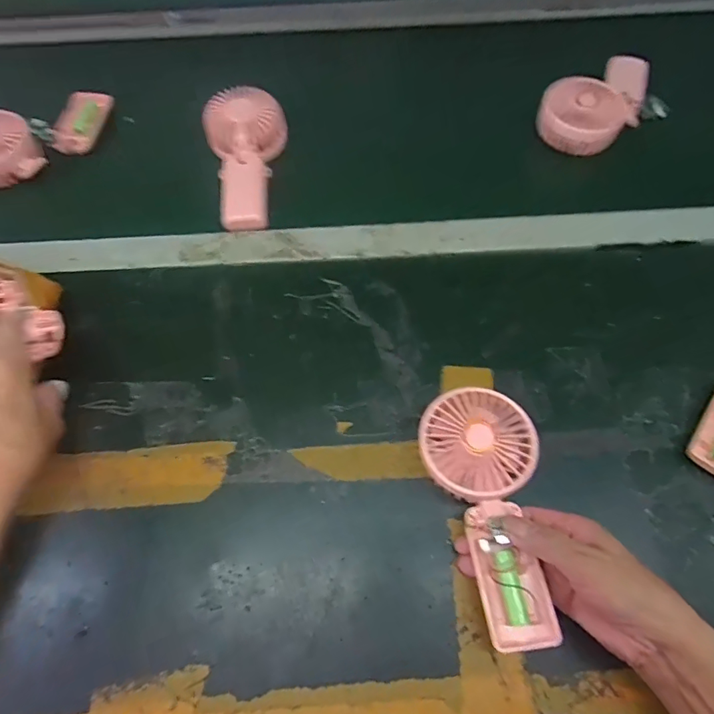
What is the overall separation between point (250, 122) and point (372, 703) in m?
0.559

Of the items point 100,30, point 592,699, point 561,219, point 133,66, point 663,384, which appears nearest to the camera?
point 592,699

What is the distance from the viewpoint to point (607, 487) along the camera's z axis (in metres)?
0.392

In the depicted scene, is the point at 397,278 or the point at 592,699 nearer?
the point at 592,699

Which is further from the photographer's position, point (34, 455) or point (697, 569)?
point (697, 569)

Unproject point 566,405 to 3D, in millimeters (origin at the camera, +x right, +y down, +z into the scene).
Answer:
(187, 43, 427)

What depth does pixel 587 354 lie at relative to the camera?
445 mm

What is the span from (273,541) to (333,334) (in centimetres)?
19.2

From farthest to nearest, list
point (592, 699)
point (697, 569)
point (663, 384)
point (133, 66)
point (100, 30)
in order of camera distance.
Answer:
point (133, 66) > point (100, 30) > point (663, 384) > point (697, 569) > point (592, 699)

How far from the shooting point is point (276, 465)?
0.404 metres

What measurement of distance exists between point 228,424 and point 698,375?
429mm

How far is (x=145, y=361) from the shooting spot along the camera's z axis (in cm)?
45.1

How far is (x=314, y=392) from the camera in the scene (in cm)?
43.6

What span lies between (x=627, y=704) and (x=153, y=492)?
1.253 feet

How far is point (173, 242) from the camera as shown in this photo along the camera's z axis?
1.676 ft

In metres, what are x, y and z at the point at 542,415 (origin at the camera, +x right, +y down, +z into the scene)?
(0.164, 0.052, 0.421)

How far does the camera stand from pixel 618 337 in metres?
0.453

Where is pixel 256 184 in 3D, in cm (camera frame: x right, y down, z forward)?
(-11.0, -19.0, 52.6)

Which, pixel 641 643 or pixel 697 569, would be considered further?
pixel 697 569

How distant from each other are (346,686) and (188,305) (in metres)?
0.354

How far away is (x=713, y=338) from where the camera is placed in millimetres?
449

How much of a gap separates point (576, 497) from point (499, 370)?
12.4 cm

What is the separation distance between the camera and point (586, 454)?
40.3 centimetres
